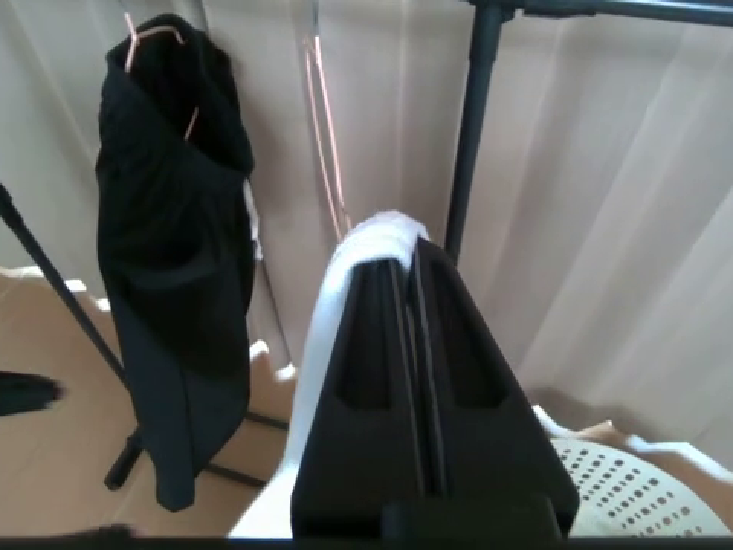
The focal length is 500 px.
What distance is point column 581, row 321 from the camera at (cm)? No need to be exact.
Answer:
102
